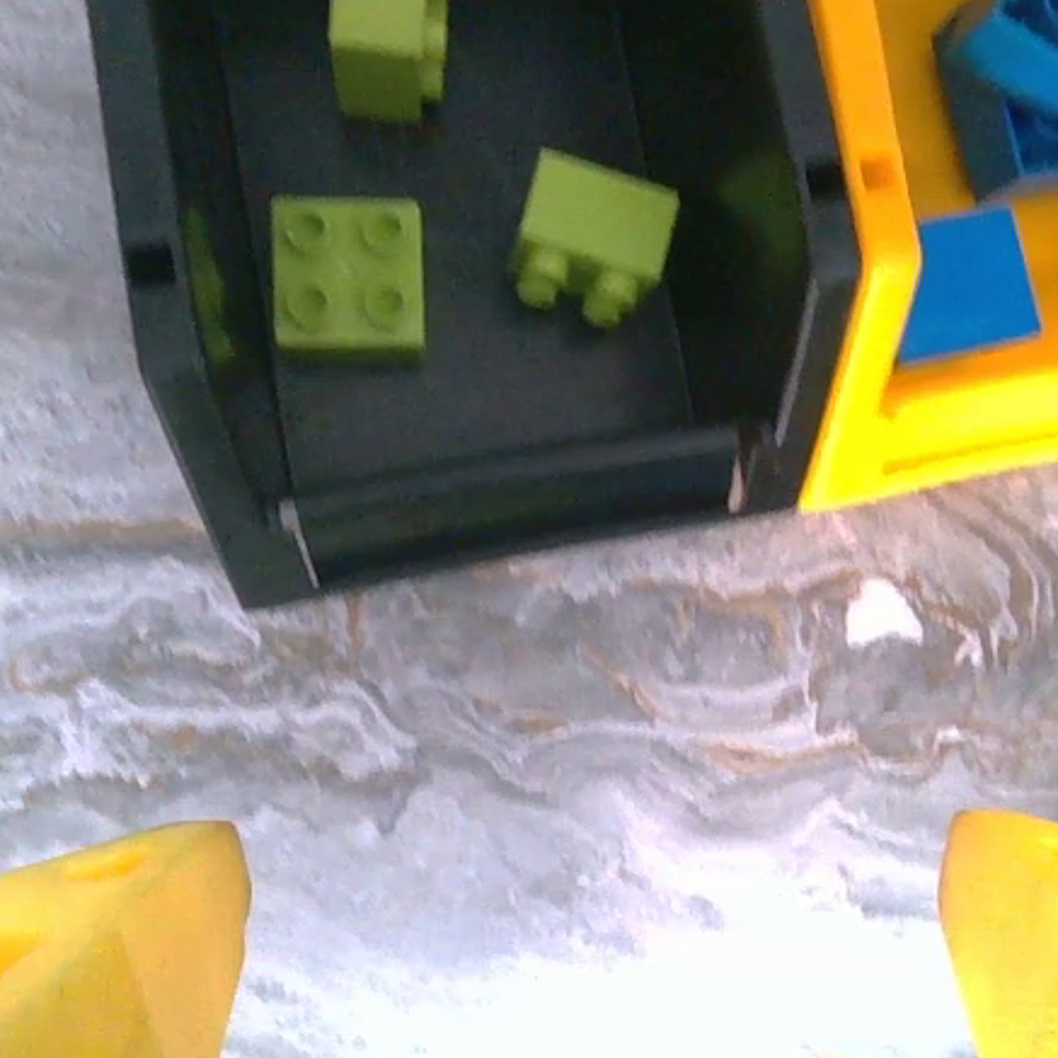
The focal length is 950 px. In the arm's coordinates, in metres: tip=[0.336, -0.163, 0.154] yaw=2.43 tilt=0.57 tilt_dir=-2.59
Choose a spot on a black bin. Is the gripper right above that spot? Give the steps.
Black bin: pixel (492, 497)
Spot straight below the gripper: (479, 715)
Error right in the picture ≈ -0.001 m
Error up in the picture ≈ 0.047 m
Picture right, in the arm's axes = (cos(yaw), sin(yaw)) = (cos(2.43), sin(2.43)) = (-0.757, 0.653)
Picture up, in the arm's axes = (-sin(yaw), cos(yaw)) = (-0.653, -0.757)
Move = error right · picture right + error up · picture up = -0.001 · (-0.757, 0.653) + 0.047 · (-0.653, -0.757) = (-0.030, -0.036) m
Goal = tip + move = (0.336, -0.163) + (-0.030, -0.036) = (0.306, -0.199) m
Length of the move = √((-0.030)² + (-0.036)²) = 0.047 m
Lined up (within 0.02 m)? 0.047 ≥ 0.02, so no
